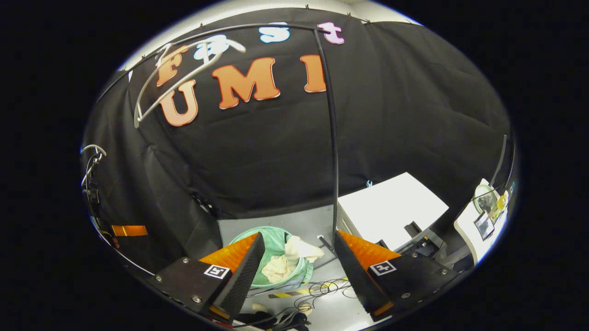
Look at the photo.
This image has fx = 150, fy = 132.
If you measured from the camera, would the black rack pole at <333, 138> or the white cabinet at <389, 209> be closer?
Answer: The black rack pole
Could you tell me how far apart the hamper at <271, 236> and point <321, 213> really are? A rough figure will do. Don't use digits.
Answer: Twenty-nine inches
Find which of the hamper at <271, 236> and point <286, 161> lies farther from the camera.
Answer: Point <286, 161>
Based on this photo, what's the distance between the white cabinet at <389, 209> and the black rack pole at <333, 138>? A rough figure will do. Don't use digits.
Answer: Nineteen inches
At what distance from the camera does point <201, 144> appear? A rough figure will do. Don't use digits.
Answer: Thirty-five inches
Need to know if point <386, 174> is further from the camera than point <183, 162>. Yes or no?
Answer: Yes
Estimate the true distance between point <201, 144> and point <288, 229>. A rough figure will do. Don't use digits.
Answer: Forty-two inches
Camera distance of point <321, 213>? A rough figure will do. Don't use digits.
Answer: Fifty-two inches
